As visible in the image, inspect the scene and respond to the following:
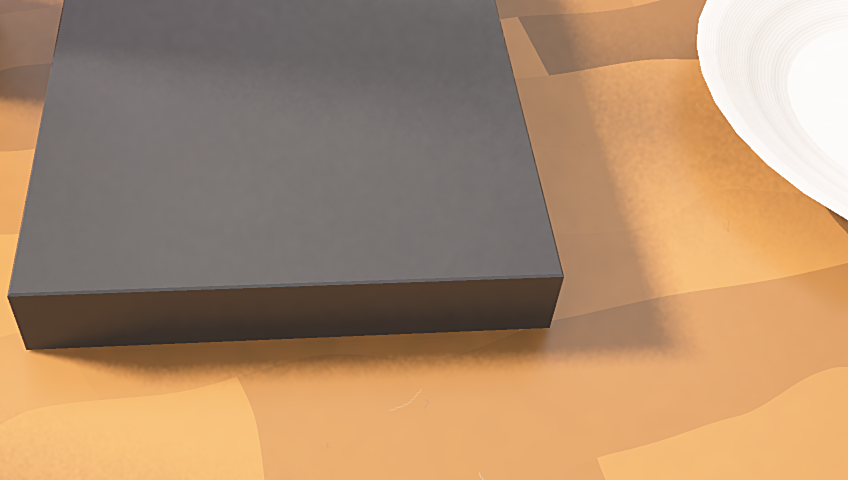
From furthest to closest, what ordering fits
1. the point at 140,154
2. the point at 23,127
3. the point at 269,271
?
the point at 23,127 → the point at 140,154 → the point at 269,271

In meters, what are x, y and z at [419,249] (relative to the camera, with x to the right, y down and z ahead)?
(-0.002, 0.004, 0.385)

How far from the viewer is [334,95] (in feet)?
1.433

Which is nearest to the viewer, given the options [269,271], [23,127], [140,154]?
[269,271]

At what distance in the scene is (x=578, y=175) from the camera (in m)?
0.464

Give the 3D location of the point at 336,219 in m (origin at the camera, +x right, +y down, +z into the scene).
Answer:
(-0.033, -0.008, 0.391)

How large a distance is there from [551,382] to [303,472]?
9.8 centimetres

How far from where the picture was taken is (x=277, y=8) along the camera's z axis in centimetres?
47.2

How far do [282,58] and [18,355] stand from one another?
16.4cm

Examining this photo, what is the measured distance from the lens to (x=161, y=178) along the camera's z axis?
15.68 inches

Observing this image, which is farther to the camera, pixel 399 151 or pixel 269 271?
pixel 399 151

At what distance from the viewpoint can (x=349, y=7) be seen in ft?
1.565

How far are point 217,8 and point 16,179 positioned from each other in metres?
0.115

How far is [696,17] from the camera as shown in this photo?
21.61 inches

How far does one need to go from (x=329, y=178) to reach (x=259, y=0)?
117 mm

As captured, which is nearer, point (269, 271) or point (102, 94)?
point (269, 271)

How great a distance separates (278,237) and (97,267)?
6.4 centimetres

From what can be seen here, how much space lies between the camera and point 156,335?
1.257 ft

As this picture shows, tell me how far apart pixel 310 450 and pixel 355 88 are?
0.516ft

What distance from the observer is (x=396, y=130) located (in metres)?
0.426

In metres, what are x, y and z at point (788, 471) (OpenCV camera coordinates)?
(0.130, 0.083, 0.374)

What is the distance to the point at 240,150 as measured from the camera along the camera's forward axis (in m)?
0.411
